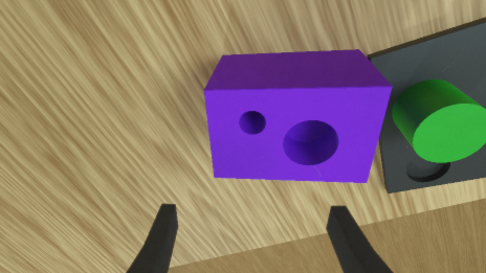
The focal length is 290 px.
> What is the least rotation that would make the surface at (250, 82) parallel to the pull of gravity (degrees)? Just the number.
0
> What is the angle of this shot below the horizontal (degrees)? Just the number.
59
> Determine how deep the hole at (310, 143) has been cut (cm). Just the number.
3
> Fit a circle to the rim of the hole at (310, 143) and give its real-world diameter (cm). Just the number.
4
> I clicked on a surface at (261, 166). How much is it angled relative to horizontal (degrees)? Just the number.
0
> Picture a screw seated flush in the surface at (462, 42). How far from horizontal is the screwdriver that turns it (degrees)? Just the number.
90
